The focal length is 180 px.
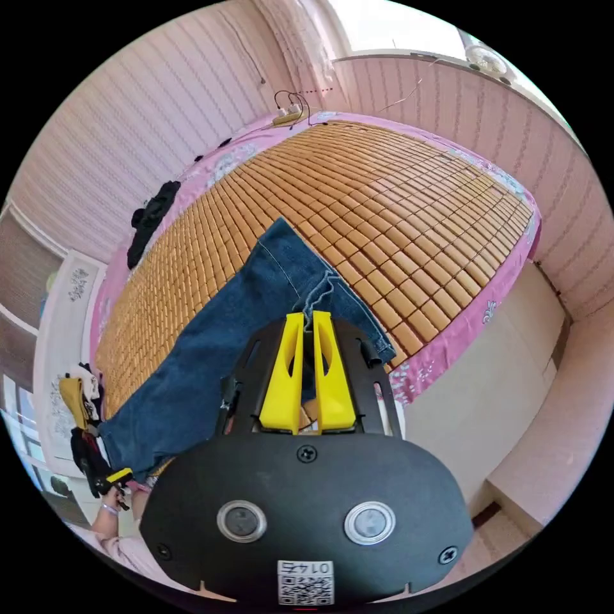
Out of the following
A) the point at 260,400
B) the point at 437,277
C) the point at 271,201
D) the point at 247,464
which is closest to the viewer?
the point at 247,464

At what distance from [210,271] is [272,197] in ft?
0.766

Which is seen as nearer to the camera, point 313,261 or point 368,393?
point 368,393

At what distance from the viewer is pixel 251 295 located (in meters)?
0.289

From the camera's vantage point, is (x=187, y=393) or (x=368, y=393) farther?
(x=187, y=393)

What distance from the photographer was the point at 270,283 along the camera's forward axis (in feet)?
0.914

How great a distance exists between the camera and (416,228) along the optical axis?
24.2 centimetres

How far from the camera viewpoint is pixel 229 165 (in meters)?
0.619

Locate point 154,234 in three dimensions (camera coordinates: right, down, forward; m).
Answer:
(-0.787, -0.405, 0.668)

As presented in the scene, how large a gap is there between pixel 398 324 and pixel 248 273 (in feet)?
0.830

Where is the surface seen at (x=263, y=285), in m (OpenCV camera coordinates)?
(-0.071, -0.045, 0.282)

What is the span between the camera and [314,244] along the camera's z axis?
29.3cm

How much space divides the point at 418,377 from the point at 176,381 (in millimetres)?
419

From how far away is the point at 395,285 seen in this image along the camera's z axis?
227 millimetres

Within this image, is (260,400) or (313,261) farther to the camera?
(313,261)

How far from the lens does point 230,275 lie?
335mm

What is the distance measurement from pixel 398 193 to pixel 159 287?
68.3cm

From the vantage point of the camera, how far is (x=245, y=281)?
30.3 centimetres

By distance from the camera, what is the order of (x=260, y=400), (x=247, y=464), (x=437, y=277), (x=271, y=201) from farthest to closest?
(x=271, y=201) → (x=437, y=277) → (x=260, y=400) → (x=247, y=464)

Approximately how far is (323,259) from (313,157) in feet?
1.321

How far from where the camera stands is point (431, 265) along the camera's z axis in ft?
0.713

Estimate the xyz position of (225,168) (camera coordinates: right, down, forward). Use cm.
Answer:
(-38.3, -67.2, 62.1)

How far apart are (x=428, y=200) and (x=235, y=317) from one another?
0.414 metres
